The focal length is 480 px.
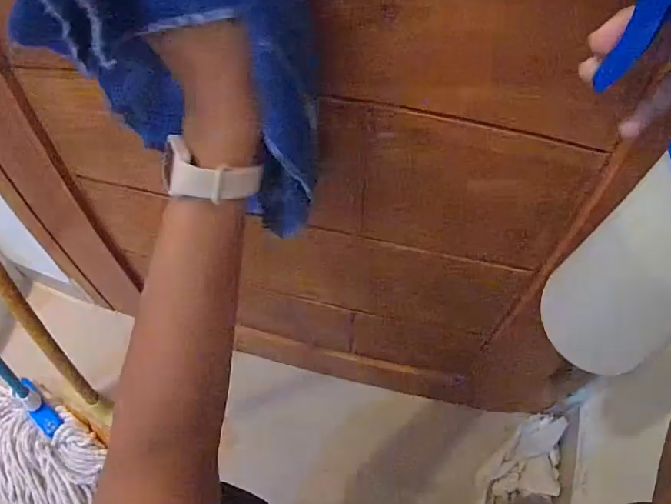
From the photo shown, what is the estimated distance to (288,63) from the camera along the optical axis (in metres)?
0.23

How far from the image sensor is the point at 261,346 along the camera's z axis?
0.69m

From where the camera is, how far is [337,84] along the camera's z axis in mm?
273

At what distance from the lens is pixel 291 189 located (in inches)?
11.25

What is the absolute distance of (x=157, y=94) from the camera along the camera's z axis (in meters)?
0.31

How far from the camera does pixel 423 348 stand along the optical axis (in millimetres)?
598

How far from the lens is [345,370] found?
71.1 centimetres

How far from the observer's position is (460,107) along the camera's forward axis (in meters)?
0.27

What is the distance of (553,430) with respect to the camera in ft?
2.20
